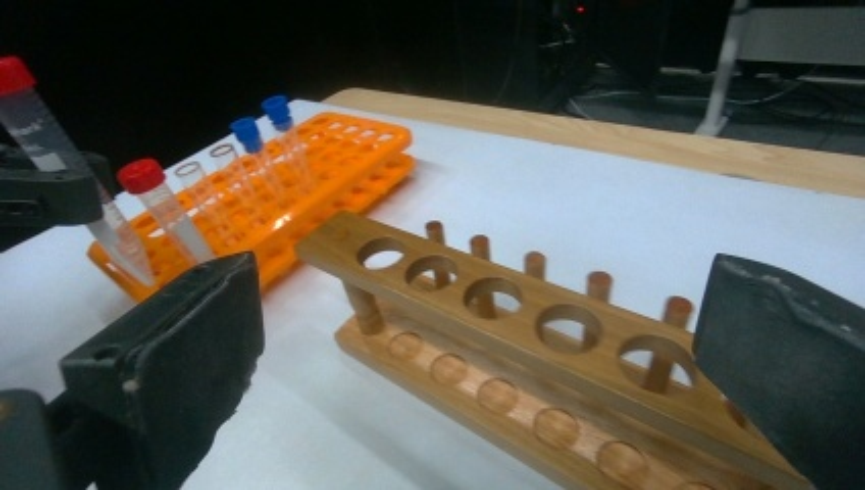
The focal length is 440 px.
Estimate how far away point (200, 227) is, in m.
0.320
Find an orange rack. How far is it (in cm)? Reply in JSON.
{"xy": [358, 162], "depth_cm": 36.0}
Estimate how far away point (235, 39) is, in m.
1.193
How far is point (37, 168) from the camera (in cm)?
20.3
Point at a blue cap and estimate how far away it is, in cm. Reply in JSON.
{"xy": [243, 127], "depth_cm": 28.1}
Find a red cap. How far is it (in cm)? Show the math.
Pixel: (139, 176)
Edge pixels: (133, 161), (148, 190)
Size in pixels = sqrt((148 - 133)^2 + (190 - 161)^2) = 33 px
Actual size: about 1.8 cm
Distance from the camera = focal length * actual size / size in pixels = 440 * 1.8 / 33 = 24.0 cm
